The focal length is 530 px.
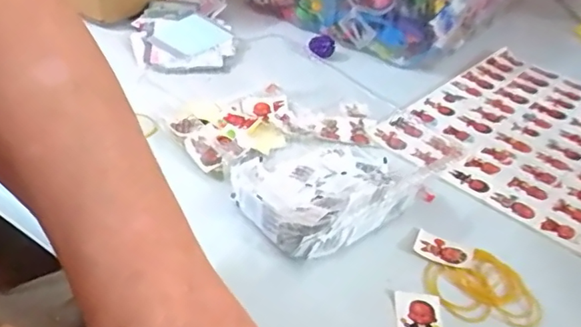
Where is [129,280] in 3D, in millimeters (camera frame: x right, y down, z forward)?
(-50, 36, 160)

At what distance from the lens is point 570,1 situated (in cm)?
78.0

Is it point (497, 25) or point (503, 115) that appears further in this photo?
point (497, 25)

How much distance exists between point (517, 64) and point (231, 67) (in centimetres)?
34.7

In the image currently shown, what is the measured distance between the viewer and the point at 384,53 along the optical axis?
644 mm

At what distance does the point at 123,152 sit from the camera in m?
0.183

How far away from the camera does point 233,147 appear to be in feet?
1.478

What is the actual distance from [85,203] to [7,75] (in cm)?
5.2

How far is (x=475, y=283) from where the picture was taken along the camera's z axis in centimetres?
37.5

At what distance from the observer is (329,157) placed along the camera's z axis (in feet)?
1.545

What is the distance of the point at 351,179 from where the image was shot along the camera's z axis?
43.3 centimetres

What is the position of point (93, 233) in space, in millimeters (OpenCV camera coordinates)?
(-63, 22, 165)

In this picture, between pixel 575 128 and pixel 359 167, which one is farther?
pixel 575 128

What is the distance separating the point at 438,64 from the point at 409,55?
3.5cm

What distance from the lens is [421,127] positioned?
52.8 centimetres

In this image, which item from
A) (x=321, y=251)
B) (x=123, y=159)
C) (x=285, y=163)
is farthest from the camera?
(x=285, y=163)

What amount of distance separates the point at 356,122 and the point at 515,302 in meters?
0.222

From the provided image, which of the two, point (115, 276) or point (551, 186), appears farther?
point (551, 186)

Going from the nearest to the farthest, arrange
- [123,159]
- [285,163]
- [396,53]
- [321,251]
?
[123,159] → [321,251] → [285,163] → [396,53]

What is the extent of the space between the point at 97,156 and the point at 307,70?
0.441m

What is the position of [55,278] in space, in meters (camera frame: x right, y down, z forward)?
(-0.242, 0.119, 0.531)

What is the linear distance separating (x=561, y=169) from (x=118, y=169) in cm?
44.2

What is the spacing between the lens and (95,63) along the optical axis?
198 mm
